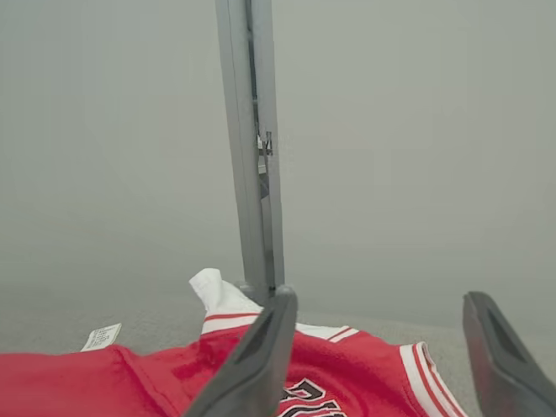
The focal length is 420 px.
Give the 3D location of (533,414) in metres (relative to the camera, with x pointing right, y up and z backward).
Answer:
(0.041, -0.034, -0.059)

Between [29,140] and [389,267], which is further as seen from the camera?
[29,140]

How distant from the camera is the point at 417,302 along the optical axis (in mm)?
649

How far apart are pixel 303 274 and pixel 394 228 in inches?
7.08

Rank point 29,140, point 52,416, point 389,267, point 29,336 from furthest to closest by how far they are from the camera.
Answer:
point 29,140
point 389,267
point 29,336
point 52,416

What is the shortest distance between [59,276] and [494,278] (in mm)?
792

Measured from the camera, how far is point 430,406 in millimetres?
252

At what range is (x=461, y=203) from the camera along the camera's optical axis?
57.4 cm

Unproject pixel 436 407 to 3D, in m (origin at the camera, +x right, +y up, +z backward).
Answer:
(0.102, -0.131, -0.250)

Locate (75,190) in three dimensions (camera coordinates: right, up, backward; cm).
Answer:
(-33.5, 2.8, -79.0)

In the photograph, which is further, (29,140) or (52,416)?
(29,140)

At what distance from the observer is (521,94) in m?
0.502

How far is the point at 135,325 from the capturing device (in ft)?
1.351

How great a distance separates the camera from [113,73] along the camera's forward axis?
688 millimetres

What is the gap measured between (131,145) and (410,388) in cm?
59.6

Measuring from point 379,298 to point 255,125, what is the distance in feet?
1.112

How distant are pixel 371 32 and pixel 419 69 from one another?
0.080 metres

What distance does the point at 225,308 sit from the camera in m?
0.333

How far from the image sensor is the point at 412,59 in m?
0.542

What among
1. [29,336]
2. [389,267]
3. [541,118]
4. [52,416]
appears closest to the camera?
[52,416]

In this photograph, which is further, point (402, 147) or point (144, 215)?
point (144, 215)

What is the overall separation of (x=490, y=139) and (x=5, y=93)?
756 millimetres

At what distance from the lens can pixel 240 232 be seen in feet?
2.342
